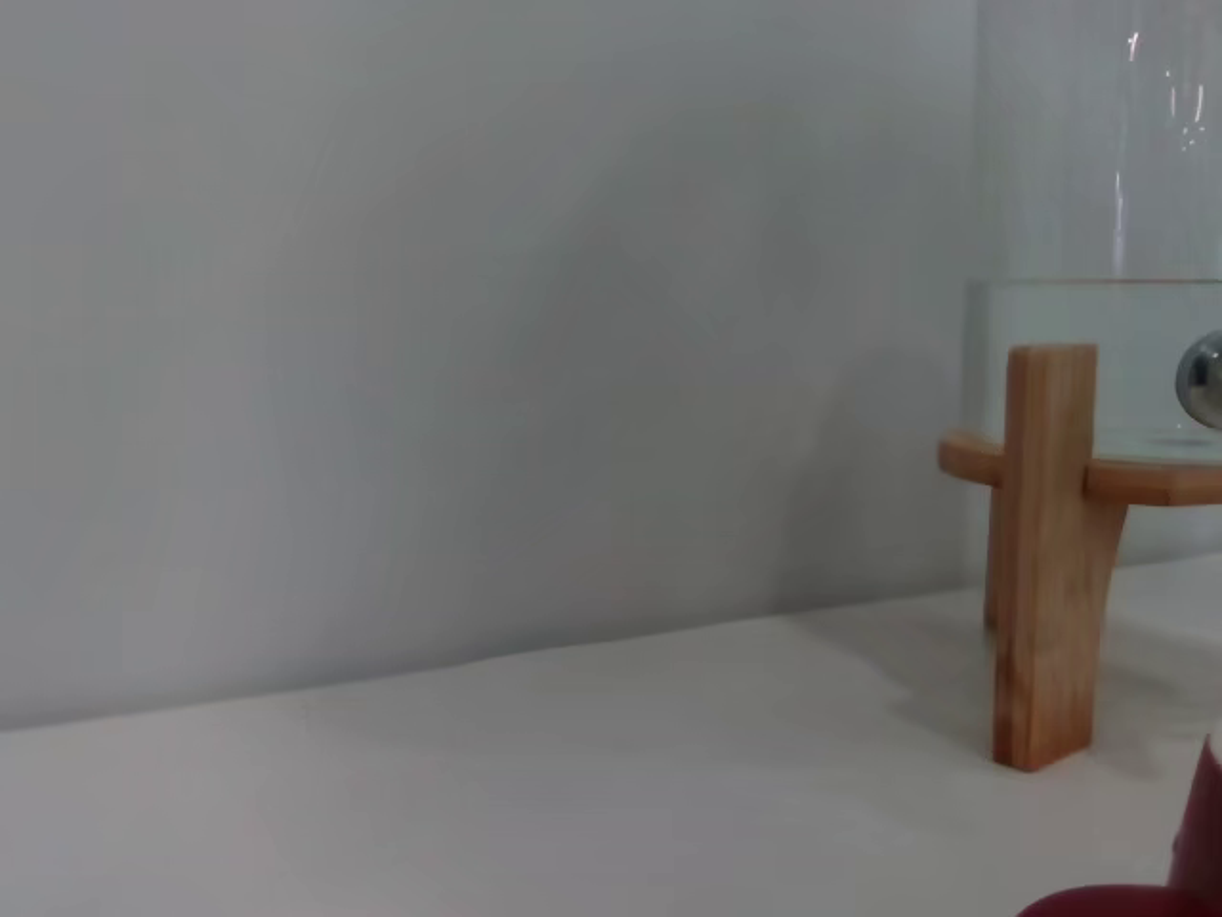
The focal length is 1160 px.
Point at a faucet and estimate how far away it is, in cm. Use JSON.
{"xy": [1203, 383], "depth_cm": 37.1}
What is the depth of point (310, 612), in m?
0.47
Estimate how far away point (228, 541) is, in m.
0.46
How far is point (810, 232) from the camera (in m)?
0.55
